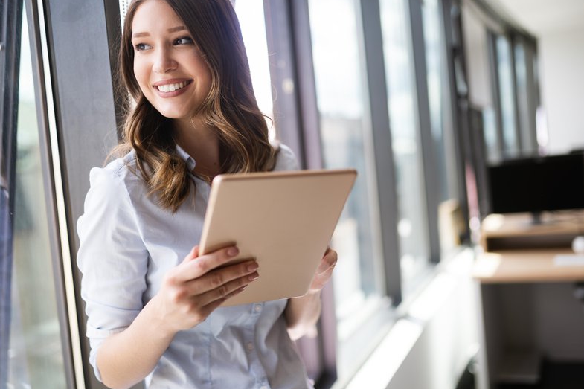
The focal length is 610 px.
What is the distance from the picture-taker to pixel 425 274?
179 inches

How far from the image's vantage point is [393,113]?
4.22 m

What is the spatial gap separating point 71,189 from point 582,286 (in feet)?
9.82

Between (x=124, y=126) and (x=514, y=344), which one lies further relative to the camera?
(x=514, y=344)

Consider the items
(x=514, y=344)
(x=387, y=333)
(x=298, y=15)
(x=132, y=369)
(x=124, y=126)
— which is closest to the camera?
(x=132, y=369)

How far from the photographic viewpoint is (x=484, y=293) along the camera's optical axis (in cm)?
367

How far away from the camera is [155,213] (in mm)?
1062

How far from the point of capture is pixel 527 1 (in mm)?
7987

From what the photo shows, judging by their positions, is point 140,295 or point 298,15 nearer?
point 140,295

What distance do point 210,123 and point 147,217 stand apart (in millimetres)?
231

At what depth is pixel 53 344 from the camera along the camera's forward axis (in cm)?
129

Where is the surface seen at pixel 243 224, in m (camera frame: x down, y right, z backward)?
(0.04, -0.07, -0.86)

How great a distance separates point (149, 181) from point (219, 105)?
0.19m

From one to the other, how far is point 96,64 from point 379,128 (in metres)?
2.55

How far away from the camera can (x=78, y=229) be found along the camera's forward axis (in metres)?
1.05

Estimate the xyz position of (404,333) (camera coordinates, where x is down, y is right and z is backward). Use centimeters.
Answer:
(73, 59, -321)

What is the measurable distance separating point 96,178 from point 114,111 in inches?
8.7

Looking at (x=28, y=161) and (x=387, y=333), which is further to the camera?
(x=387, y=333)

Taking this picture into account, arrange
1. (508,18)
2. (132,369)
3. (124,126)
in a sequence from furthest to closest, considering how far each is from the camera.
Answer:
1. (508,18)
2. (124,126)
3. (132,369)

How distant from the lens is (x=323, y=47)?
315 cm

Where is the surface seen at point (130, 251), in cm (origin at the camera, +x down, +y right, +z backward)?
(10, -28, -103)

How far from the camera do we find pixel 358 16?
361 cm

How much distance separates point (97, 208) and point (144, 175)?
106 millimetres
